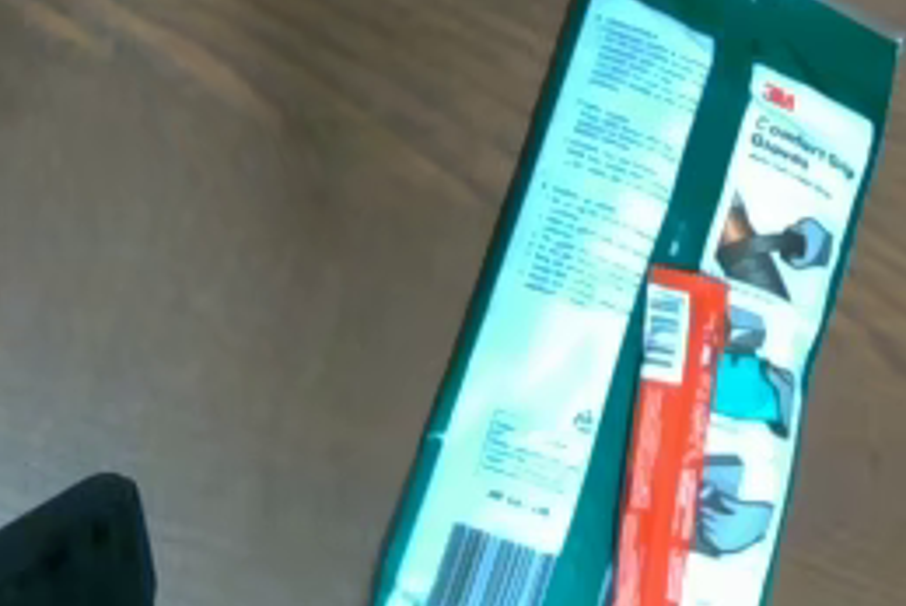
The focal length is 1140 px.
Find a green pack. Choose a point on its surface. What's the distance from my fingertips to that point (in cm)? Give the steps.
Where the fingertips would meet: at (581, 539), depth ≈ 9.5 cm
Green pack: at (711, 103), depth ≈ 43.2 cm
Ahead = object depth - fingertip depth = 43.2 - 9.5 = 33.7 cm
Right of the fingertips ≈ 4.6 cm
Down from the fingertips ≈ -4.6 cm
Distance = √(ahead² + right² + down²) = √(33.7² + 4.6² + (-4.6)²) = 34.3 cm
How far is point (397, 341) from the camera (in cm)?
38.5
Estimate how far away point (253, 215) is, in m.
0.376
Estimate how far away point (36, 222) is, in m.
0.352
